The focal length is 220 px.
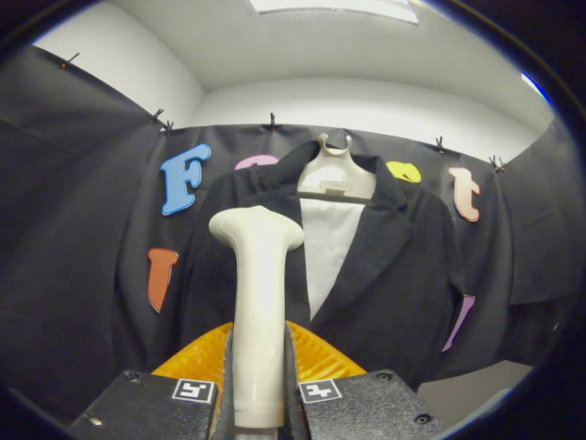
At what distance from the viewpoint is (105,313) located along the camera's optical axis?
0.555 meters

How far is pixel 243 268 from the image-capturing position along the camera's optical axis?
13.5 centimetres

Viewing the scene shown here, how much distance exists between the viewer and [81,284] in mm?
477

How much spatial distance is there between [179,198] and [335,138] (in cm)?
71.3

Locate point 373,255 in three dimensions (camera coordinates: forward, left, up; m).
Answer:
(0.243, -0.095, -0.045)

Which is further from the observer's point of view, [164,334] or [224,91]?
[224,91]

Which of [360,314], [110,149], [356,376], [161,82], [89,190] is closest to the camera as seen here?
[356,376]

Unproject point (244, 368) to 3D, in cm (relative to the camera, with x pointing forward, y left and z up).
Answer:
(8.3, 2.1, -8.3)

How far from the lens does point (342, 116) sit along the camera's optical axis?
1.080 metres

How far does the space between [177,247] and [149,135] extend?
63.6 centimetres

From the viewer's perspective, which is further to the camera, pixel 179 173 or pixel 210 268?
pixel 179 173

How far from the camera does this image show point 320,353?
0.301ft

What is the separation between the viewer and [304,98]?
123.3 cm

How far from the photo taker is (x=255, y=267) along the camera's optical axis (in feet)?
0.436

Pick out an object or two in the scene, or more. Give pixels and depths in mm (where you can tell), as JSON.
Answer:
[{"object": "black jacket", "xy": [394, 279], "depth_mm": 240}, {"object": "garment steamer", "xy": [257, 306], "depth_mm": 114}, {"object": "hanger", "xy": [335, 172]}]

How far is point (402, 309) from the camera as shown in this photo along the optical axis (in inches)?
8.79

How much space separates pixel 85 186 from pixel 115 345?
2.564ft

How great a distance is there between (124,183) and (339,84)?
4.779 ft
